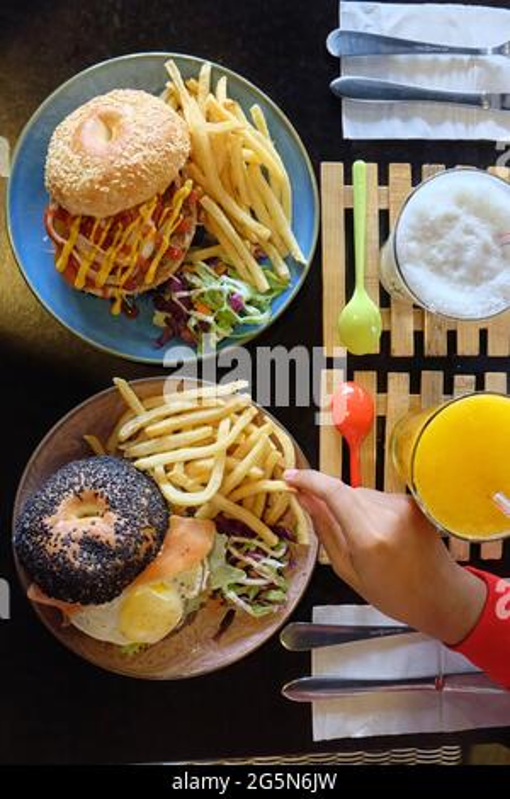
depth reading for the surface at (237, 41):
123 cm
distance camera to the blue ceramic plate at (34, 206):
118 cm
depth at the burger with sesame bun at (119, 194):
112 cm
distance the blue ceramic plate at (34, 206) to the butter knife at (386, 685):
52 cm
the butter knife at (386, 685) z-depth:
123 cm
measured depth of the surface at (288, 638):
123 cm
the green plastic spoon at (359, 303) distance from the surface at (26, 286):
29 cm
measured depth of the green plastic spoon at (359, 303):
121 cm
